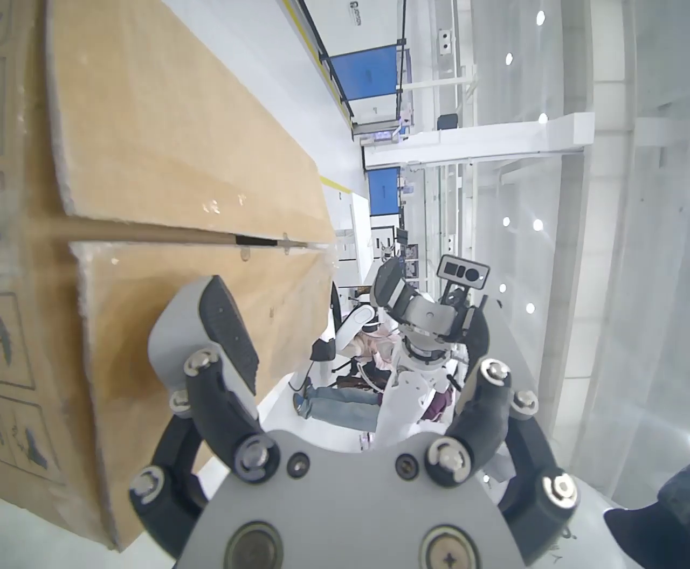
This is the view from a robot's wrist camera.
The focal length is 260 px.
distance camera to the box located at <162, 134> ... 10 centimetres
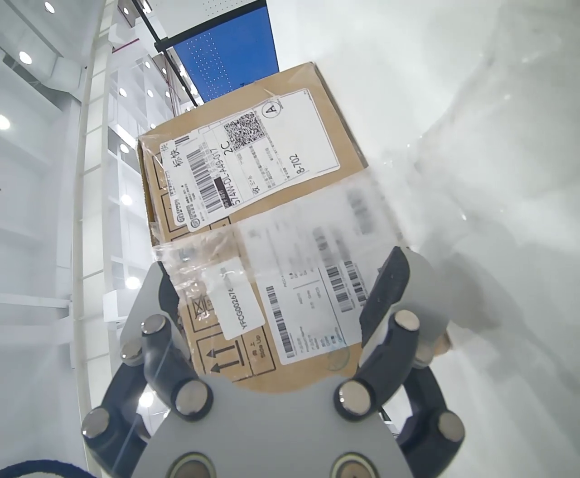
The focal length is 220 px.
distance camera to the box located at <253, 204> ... 16 centimetres
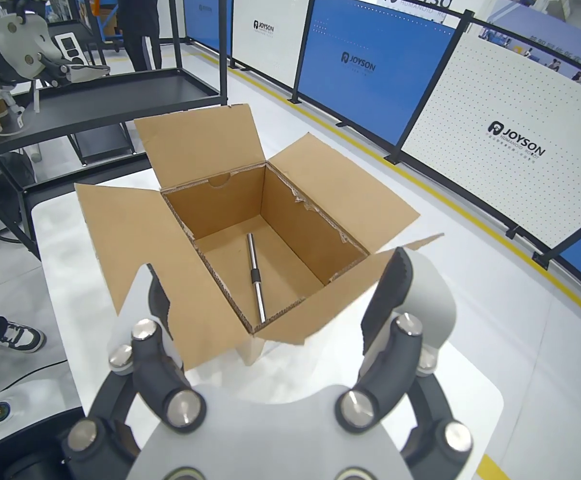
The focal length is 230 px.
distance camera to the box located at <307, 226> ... 48 centimetres
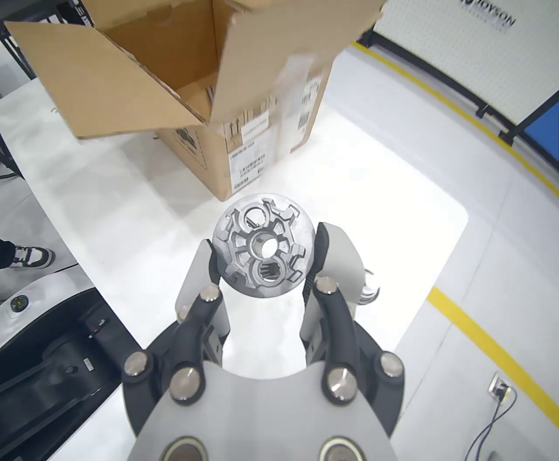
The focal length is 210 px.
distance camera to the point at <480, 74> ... 146 centimetres
